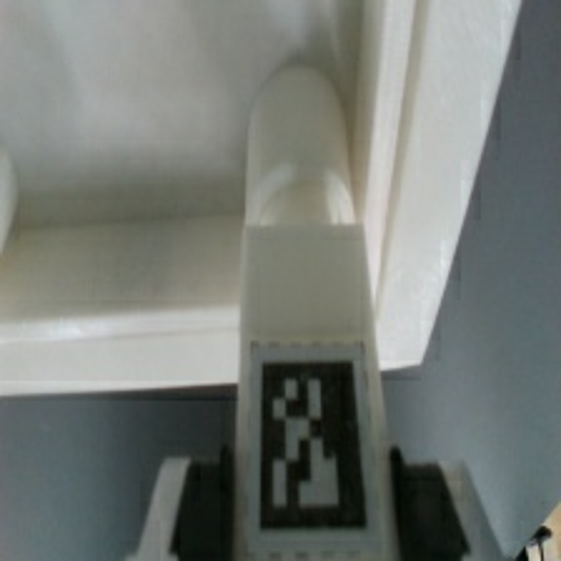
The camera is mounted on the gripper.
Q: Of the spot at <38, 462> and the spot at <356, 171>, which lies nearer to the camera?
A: The spot at <356, 171>
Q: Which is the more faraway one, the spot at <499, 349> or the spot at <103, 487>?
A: The spot at <103, 487>
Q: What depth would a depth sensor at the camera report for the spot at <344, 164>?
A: Approximately 11.9 cm
